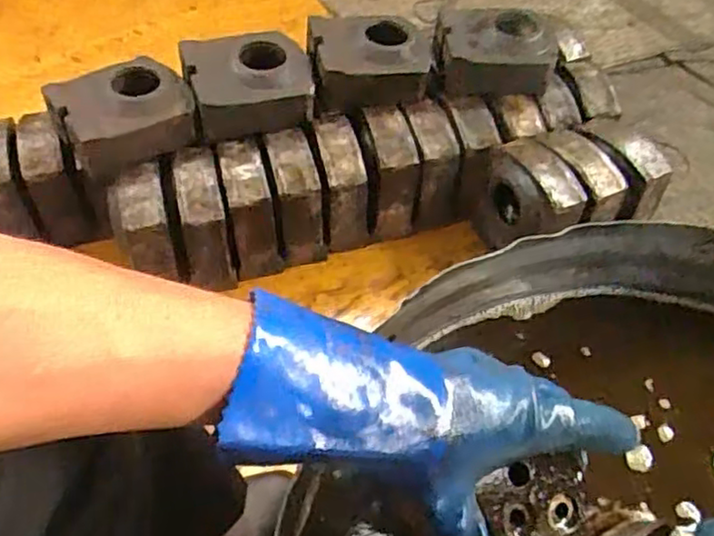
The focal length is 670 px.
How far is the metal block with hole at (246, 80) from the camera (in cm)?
106.0
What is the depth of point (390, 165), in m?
1.059
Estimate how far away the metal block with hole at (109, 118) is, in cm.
100.9
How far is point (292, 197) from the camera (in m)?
1.028
